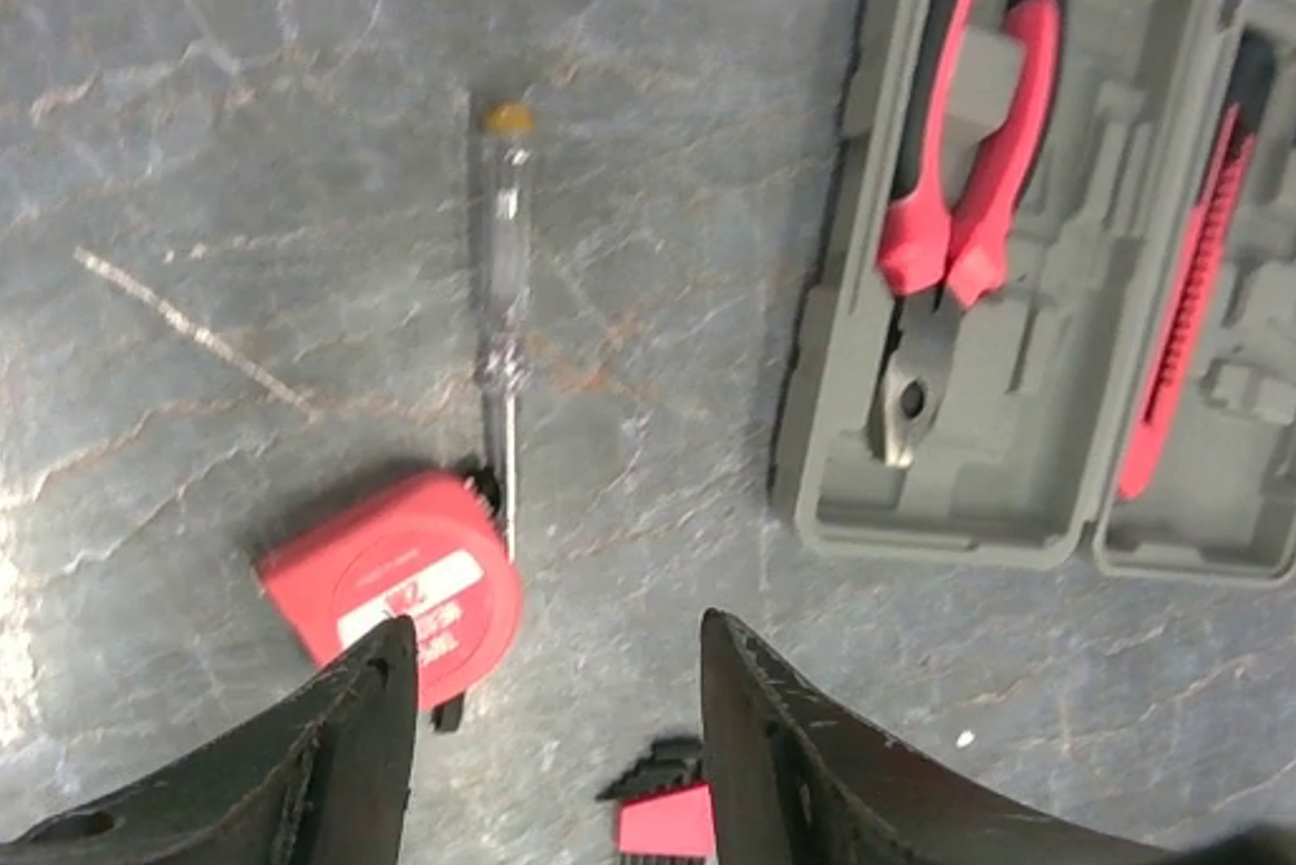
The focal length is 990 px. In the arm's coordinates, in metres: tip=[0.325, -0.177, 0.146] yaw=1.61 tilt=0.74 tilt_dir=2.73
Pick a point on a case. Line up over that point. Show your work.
Case: at (1004, 485)
Going straight down, the gripper lands at: (392, 501)
Gap right in the picture ≈ 0.218 m
Gap up in the picture ≈ -0.013 m
Picture right, in the arm's axes = (cos(yaw), sin(yaw)) = (cos(1.61), sin(1.61)) = (-0.039, 0.999)
Picture up, in the arm's axes = (-sin(yaw), cos(yaw)) = (-0.999, -0.039)
Move = gap right × picture right + gap up × picture up = 0.218 × (-0.039, 0.999) + (-0.013) × (-0.999, -0.039) = (0.004, 0.218) m
New position = tip + move = (0.325, -0.177) + (0.004, 0.218) = (0.329, 0.041) m
Length of the move = √(0.004² + 0.218²) = 0.218 m
Lined up already (within 0.02 m)? 0.218 ≥ 0.02, so no
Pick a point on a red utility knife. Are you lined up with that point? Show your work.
Red utility knife: at (1251, 76)
Going straight down, the gripper lands at: (392, 501)
Gap right in the picture ≈ 0.292 m
Gap up in the picture ≈ 0.125 m
Picture right, in the arm's axes = (cos(yaw), sin(yaw)) = (cos(1.61), sin(1.61)) = (-0.039, 0.999)
Picture up, in the arm's axes = (-sin(yaw), cos(yaw)) = (-0.999, -0.039)
Move = gap right × picture right + gap up × picture up = 0.292 × (-0.039, 0.999) + 0.125 × (-0.999, -0.039) = (-0.136, 0.287) m
New position = tip + move = (0.325, -0.177) + (-0.136, 0.287) = (0.189, 0.110) m
Length of the move = √((-0.136)² + 0.287²) = 0.318 m
Lined up (within 0.02 m)? 0.318 ≥ 0.02, so no
